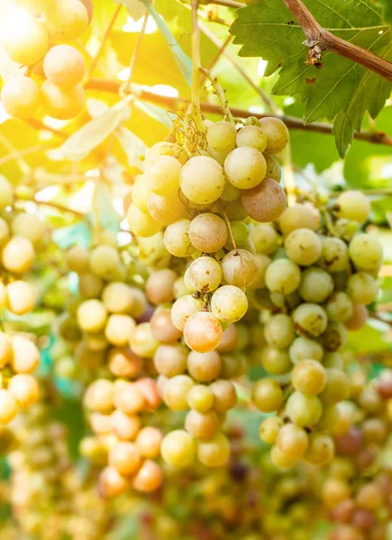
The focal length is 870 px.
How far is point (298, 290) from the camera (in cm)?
45.0
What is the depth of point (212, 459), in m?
0.438
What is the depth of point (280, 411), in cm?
44.7
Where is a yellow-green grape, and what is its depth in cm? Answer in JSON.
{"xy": [26, 40], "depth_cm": 36.2}
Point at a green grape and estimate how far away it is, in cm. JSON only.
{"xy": [202, 180], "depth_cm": 30.7}
